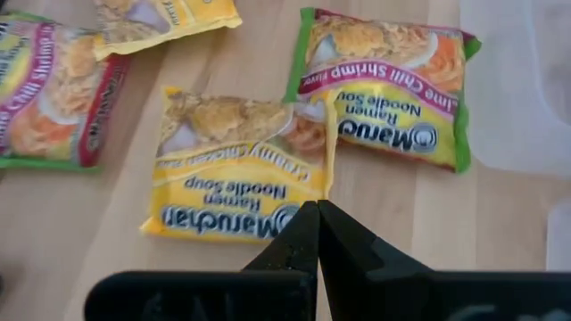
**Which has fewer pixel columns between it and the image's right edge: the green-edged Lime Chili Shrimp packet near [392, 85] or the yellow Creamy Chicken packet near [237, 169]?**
the green-edged Lime Chili Shrimp packet

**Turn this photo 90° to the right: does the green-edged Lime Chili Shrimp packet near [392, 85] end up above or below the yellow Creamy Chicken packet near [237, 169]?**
below

